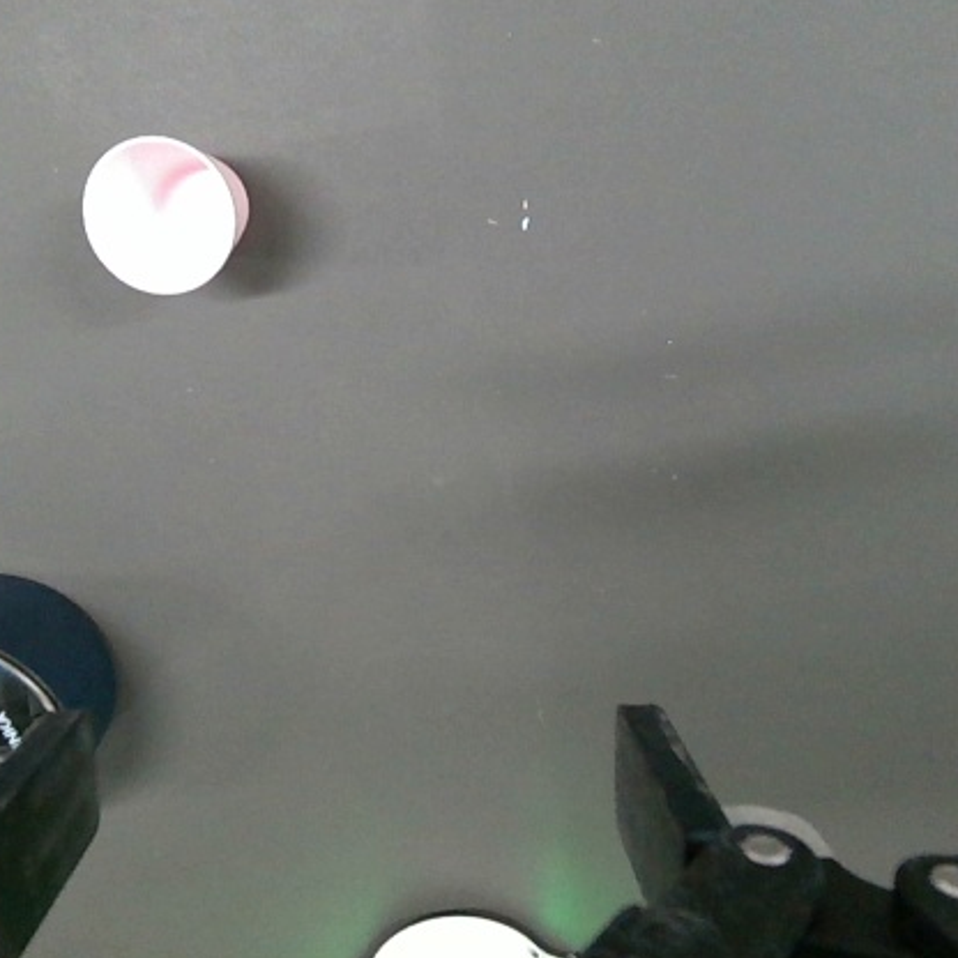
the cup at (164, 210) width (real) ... 3 inches
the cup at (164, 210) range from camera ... 20 inches
